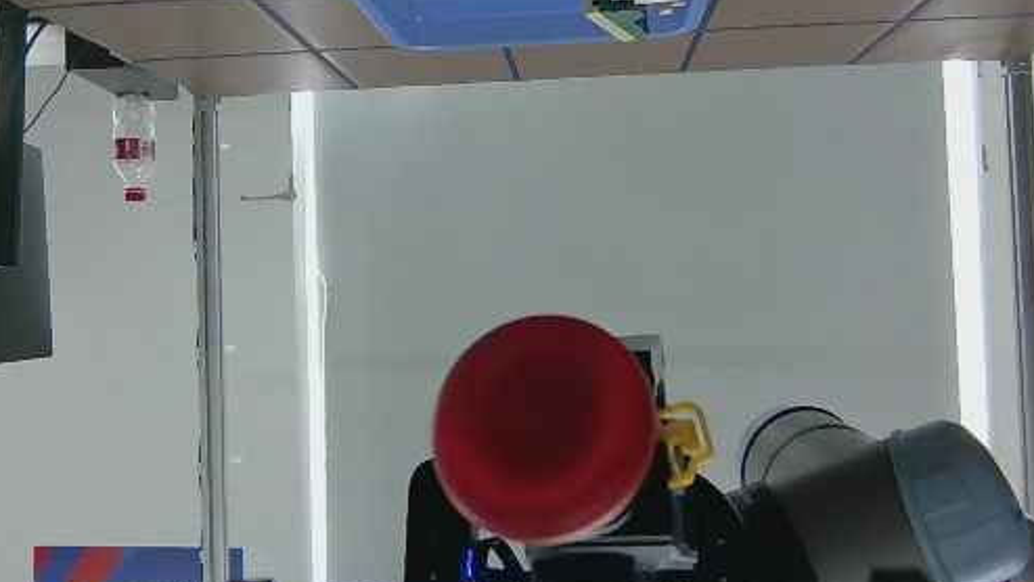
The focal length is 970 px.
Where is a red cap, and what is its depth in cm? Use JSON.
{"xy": [543, 426], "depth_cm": 21.2}
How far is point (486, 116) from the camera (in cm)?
263.5
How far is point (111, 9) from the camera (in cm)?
100.3
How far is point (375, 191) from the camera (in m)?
2.665
